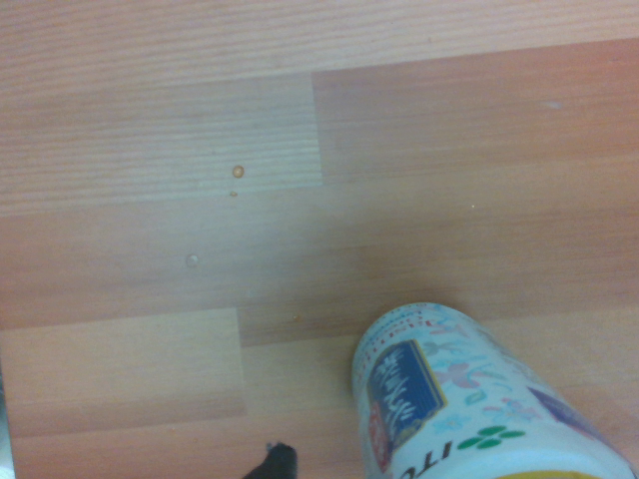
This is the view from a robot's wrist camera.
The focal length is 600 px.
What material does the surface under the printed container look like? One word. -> Wood
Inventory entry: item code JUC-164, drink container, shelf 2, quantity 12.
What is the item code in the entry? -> JUC-164
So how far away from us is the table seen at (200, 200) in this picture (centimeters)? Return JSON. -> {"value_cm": 23.5}
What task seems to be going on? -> Possibly reaching for a container
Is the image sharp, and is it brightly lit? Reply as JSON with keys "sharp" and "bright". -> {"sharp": false, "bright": false}
